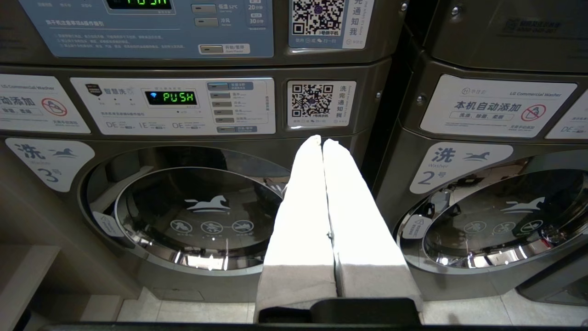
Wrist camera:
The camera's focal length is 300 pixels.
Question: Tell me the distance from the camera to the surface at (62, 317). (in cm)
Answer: 106.6

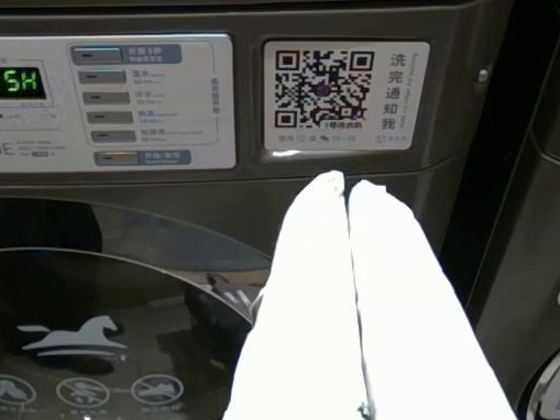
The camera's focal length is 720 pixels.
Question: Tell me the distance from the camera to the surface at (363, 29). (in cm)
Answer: 43.5

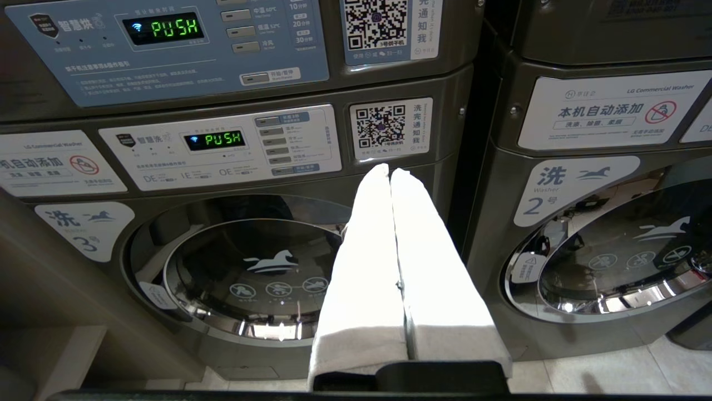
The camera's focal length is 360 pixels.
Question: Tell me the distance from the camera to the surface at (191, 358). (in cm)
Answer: 108.8

